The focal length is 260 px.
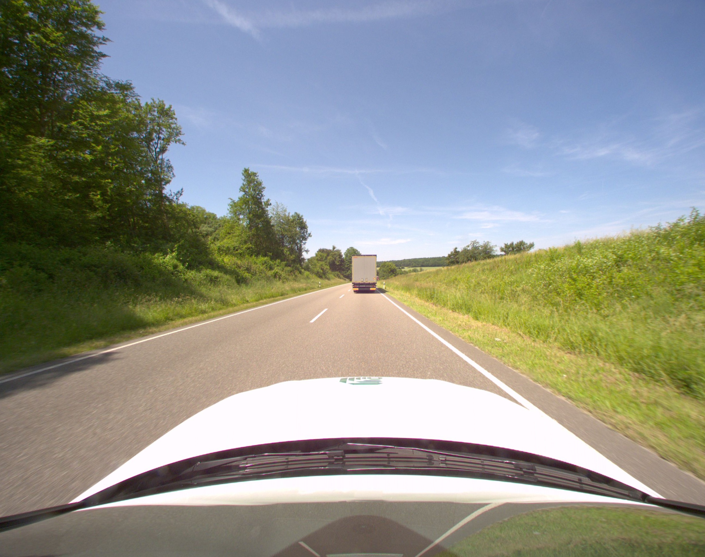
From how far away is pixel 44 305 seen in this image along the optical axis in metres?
8.51

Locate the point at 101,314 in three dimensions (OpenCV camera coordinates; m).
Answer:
(-7.72, 1.11, 7.97)

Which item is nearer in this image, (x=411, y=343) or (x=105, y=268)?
(x=411, y=343)

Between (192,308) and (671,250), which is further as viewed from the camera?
(192,308)

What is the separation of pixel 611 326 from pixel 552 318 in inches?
49.7

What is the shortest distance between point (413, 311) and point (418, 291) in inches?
329

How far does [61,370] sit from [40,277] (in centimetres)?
960

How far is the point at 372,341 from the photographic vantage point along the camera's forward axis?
6.41 meters

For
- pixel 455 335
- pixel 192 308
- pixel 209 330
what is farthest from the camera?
pixel 192 308

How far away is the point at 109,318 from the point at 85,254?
10488 mm

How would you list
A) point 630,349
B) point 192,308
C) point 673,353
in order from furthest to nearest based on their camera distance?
point 192,308 → point 630,349 → point 673,353

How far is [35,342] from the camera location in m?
6.44

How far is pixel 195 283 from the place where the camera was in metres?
18.6

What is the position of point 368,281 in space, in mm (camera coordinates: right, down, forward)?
(1142, 430, 26126)

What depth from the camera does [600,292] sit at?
759 cm

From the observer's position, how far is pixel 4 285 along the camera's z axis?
29.4 ft

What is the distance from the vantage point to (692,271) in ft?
22.1

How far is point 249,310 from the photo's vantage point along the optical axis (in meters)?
13.2

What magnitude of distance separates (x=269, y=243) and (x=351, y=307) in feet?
167

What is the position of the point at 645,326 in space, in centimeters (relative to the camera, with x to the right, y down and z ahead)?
(473, 81, 433)

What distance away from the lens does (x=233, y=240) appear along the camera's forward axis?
4296 cm

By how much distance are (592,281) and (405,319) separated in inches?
251
